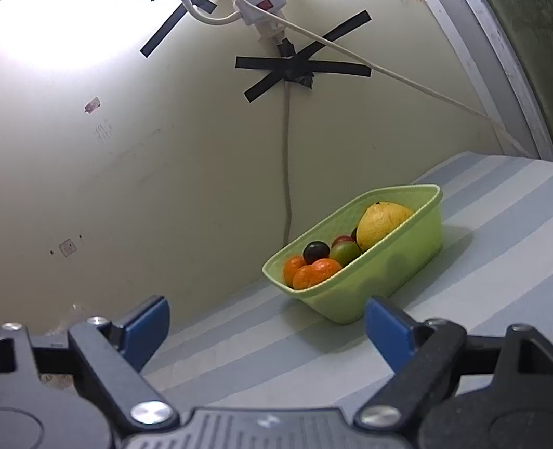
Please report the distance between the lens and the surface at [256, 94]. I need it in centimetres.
Depth: 57.5 centimetres.

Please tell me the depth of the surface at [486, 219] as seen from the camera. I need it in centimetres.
The camera is 34.2 centimetres from the surface at [486, 219].

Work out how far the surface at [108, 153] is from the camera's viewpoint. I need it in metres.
It's 0.600 metres away.

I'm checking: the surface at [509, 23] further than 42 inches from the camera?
no

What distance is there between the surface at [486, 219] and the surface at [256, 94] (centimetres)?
38.5 centimetres or so.

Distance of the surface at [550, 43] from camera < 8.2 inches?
no

